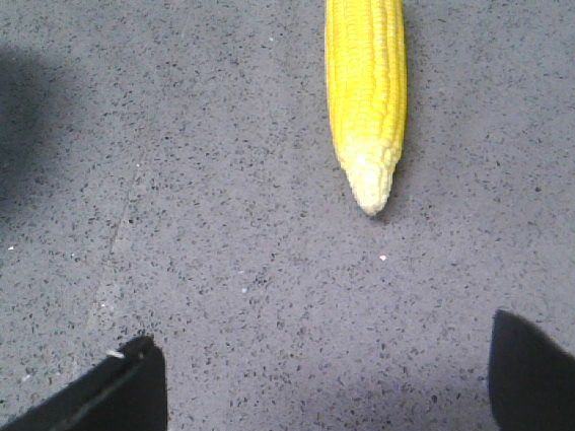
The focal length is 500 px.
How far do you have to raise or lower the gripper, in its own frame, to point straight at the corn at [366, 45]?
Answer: Up by 0.070 m.
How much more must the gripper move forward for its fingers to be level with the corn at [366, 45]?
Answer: 0.210 m.
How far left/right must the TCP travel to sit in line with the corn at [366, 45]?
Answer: Right by 0.021 m.
